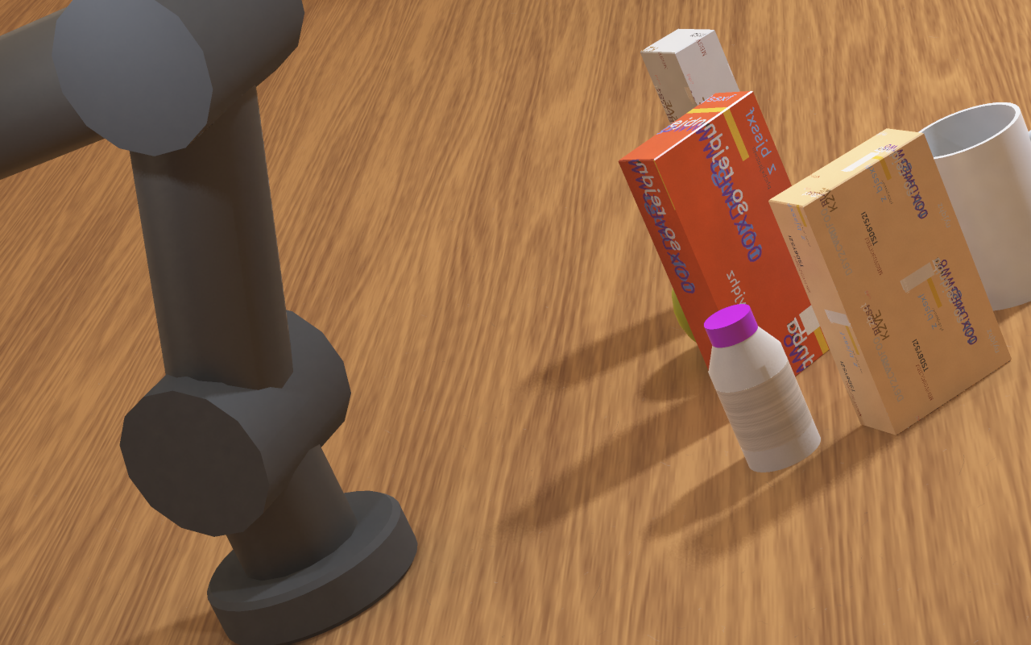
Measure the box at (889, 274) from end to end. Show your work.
Real span ≈ 16.2 cm
Opposite edges: (841, 157), (943, 403)
Span in the image = sqrt((943 - 841)^2 + (403 - 157)^2) = 266 px
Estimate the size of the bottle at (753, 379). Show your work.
Real span ≈ 10.4 cm
Opposite edges: (723, 308), (790, 465)
Span in the image = sqrt((790 - 723)^2 + (465 - 308)^2) = 171 px
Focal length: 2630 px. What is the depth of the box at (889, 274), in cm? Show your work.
Distance = focal length * real span / span in the image = 2630 * 16.2 / 266 = 160.2 cm
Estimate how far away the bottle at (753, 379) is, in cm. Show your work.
Distance = focal length * real span / span in the image = 2630 * 10.4 / 171 = 160.0 cm
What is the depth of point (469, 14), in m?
3.06
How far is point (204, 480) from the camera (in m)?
1.63
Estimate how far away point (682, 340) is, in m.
1.85
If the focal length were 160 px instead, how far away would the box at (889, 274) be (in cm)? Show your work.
Distance = focal length * real span / span in the image = 160 * 16.2 / 266 = 9.7 cm
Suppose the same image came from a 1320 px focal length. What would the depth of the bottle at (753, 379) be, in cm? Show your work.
Distance = focal length * real span / span in the image = 1320 * 10.4 / 171 = 80.3 cm
